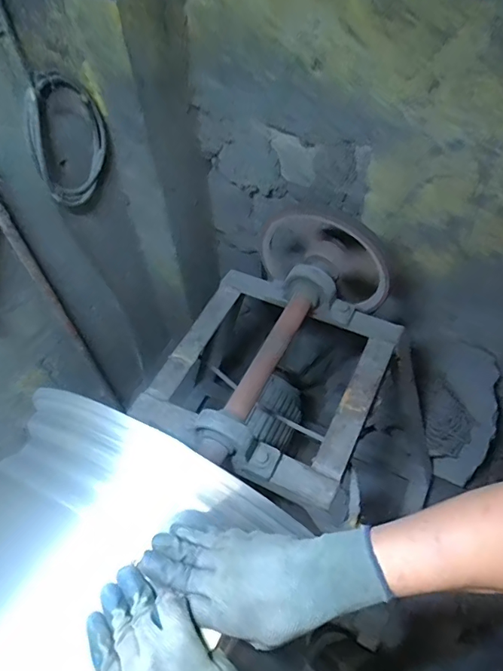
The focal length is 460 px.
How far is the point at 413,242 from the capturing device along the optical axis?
0.965 m

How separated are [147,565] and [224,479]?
97mm

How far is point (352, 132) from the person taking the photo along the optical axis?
2.781 feet

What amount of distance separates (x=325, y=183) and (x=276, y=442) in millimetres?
588

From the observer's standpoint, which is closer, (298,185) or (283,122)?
(283,122)

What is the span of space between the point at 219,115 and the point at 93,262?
1.321 feet

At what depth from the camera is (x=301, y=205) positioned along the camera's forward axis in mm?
1030

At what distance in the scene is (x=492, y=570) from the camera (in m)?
0.325

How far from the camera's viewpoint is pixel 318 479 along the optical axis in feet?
2.257

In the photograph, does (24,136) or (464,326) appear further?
(464,326)

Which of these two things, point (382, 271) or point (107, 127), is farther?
point (107, 127)

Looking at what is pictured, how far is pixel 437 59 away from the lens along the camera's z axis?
0.698 meters

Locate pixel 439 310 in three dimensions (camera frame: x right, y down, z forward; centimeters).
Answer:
(43.1, -5.8, 106.4)

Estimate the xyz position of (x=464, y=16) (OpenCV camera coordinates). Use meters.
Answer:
(0.290, -0.432, 0.630)

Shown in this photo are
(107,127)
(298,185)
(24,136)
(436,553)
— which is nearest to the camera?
(436,553)

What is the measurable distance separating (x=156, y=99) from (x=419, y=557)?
0.839m

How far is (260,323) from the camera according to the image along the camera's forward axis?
4.496 ft

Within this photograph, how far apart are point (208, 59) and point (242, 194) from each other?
28.9 cm

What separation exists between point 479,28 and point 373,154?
260 mm

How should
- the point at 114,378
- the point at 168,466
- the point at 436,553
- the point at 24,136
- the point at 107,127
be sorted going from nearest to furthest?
the point at 436,553, the point at 168,466, the point at 24,136, the point at 107,127, the point at 114,378

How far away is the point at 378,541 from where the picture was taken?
358 millimetres

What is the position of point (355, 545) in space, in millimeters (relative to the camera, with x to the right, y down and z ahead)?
(82, 166, 367)

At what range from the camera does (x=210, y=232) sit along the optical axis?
1.215 meters
